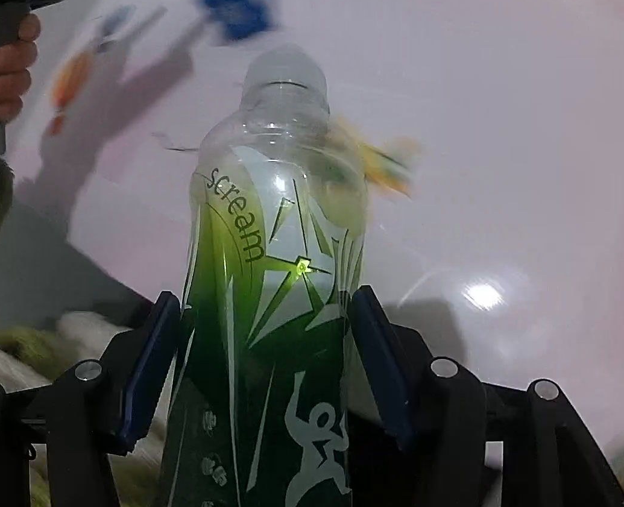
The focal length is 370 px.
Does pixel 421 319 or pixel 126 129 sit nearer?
pixel 421 319

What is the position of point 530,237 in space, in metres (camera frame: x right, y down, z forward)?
(0.105, -0.004, 0.156)

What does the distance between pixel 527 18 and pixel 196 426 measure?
0.27m

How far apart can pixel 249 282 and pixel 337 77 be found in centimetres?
15.3

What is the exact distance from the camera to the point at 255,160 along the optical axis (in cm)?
11.1

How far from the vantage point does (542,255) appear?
15.3cm

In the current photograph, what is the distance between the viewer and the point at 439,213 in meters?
0.17

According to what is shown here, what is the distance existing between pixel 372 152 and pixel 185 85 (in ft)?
0.49

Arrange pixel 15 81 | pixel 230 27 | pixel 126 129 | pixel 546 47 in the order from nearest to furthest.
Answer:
pixel 15 81 < pixel 546 47 < pixel 230 27 < pixel 126 129

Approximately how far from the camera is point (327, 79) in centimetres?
20.4

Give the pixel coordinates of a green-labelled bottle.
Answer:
(273, 291)

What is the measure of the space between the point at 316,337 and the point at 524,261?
113 mm

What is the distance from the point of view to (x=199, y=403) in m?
0.10

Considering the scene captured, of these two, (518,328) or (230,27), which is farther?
(230,27)

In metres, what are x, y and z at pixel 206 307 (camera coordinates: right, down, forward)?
(-0.030, 0.016, 0.105)

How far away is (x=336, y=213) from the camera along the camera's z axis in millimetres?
118

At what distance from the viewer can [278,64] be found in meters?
0.21

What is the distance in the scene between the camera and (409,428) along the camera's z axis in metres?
0.07
